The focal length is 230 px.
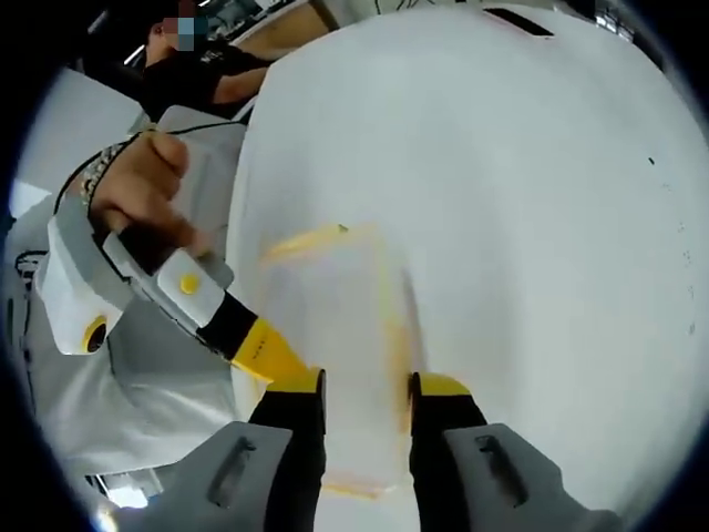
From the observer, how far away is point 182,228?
89 mm

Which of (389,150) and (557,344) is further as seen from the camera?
(389,150)

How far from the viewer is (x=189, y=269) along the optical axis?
0.255 feet

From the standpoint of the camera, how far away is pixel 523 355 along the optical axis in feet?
0.467

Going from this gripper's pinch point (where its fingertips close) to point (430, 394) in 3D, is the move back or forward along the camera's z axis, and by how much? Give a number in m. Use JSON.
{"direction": "back", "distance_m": 0.041}

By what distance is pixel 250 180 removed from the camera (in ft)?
0.967

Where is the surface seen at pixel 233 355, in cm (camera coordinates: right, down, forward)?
(-5.5, 3.6, 8.4)

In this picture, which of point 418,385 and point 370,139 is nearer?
point 418,385

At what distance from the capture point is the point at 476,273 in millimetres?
168

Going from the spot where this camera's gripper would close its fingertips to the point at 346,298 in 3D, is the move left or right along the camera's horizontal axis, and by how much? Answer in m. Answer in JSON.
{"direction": "left", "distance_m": 0.026}

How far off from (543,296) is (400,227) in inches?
5.28

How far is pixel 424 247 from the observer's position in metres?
0.187

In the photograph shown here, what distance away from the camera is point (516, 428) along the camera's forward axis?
5.13 inches

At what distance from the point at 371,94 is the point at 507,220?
223 millimetres

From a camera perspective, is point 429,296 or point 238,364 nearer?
point 238,364

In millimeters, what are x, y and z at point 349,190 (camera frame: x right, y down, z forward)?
(-13, -79, 223)

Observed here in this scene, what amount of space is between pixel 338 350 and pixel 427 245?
12.0cm

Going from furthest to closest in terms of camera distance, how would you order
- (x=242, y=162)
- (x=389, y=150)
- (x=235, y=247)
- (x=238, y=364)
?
(x=242, y=162), (x=235, y=247), (x=389, y=150), (x=238, y=364)

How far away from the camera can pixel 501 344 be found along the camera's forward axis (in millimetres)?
151

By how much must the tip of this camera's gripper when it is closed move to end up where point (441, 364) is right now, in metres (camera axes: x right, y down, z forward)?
(0.050, 0.019, 0.040)

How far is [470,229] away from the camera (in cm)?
17.4

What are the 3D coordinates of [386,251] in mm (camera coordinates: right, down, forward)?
(20, -16, 199)

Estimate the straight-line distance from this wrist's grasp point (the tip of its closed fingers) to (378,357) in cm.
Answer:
6.3

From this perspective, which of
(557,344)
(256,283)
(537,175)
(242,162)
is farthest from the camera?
(242,162)

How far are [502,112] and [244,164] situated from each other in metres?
0.362

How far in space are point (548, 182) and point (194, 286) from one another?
25.8cm

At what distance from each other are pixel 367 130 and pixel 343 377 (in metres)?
0.255
